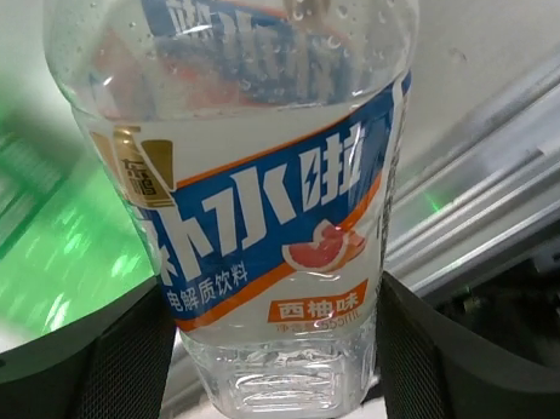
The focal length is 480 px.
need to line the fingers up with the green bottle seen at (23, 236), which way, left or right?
Left
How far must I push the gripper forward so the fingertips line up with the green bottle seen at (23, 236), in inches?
0.5 inches
